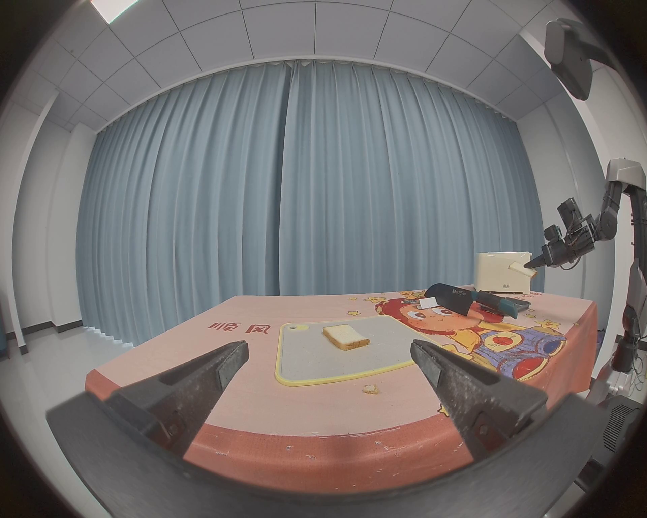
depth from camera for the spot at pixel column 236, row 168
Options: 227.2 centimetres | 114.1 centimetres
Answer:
114.1 centimetres
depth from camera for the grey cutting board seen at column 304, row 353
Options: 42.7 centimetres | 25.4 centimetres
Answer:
25.4 centimetres
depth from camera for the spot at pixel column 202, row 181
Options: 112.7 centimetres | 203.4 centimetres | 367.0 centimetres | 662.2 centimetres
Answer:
112.7 centimetres
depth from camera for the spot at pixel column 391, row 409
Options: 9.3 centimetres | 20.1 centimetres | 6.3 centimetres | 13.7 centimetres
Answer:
13.7 centimetres
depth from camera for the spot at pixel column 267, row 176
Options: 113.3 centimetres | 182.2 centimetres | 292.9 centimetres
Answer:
113.3 centimetres
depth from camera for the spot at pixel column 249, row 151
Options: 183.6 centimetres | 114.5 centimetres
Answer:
114.5 centimetres
